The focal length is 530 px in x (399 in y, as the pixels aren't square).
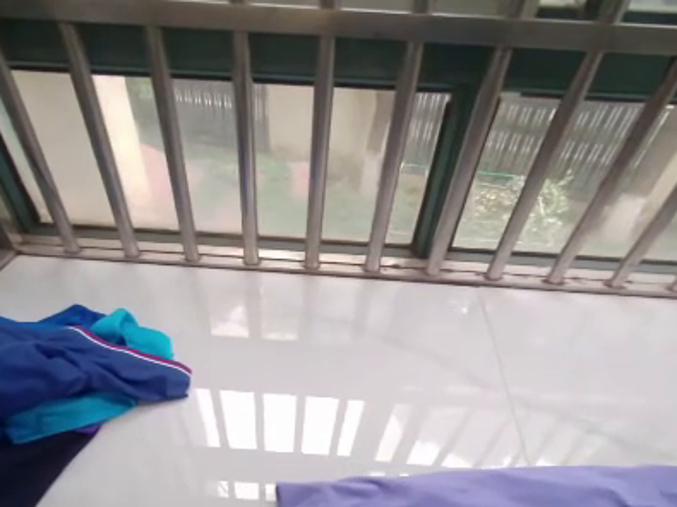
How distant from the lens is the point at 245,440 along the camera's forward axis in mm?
1358

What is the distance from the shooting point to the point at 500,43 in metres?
0.702

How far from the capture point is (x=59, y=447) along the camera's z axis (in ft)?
1.613

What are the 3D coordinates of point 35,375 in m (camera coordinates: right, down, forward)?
(-0.295, 0.153, 0.483)

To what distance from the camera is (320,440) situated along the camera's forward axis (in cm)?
128.8

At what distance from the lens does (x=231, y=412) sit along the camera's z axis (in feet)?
4.156

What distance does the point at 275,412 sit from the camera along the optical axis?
4.124ft

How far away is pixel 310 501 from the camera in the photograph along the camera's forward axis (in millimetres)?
448

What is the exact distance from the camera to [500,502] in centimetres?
47.0

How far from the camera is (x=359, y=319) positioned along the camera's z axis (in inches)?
38.89
